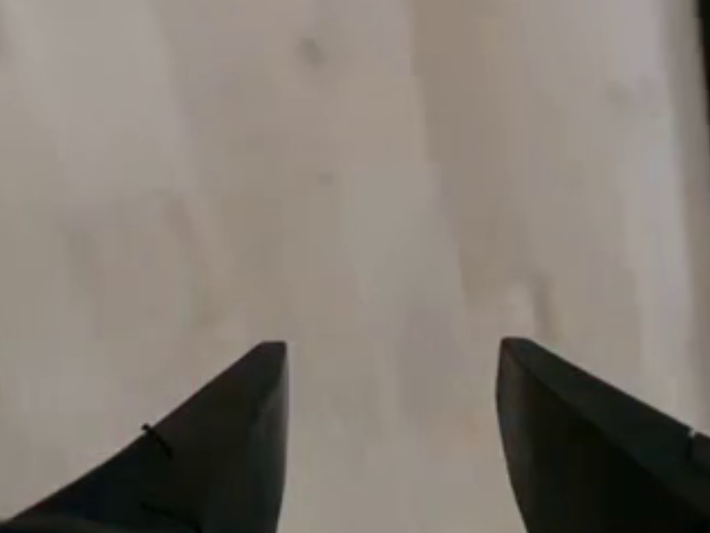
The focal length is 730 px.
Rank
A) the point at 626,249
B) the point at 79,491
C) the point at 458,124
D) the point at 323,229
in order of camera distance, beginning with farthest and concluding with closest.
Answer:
the point at 626,249
the point at 458,124
the point at 323,229
the point at 79,491

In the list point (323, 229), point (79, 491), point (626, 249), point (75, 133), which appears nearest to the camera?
point (79, 491)

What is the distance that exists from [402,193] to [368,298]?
0.139 ft

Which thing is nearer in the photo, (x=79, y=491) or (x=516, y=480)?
(x=79, y=491)

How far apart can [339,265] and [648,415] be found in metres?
0.197

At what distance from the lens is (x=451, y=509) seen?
31.6 cm

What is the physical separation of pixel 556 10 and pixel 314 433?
0.651ft

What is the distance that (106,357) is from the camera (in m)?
0.236

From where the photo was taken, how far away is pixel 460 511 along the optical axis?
318 mm

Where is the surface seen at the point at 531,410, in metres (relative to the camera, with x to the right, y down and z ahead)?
(0.022, 0.018, 0.091)

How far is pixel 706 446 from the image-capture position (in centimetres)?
7.2

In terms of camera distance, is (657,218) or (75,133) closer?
(75,133)

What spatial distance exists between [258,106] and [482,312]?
0.129 m

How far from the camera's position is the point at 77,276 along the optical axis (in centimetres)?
22.8

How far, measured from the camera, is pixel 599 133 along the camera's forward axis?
1.063 ft

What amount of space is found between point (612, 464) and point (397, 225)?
0.698 feet

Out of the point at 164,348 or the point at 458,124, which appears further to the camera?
the point at 458,124

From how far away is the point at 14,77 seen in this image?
21.1 cm

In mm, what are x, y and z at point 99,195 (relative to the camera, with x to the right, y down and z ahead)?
(-82, -23, 227)

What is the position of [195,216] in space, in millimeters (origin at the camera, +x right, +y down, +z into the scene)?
(-54, -17, 243)

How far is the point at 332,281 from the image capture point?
27.2 centimetres

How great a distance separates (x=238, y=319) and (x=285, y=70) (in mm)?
89

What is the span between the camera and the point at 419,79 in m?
0.277
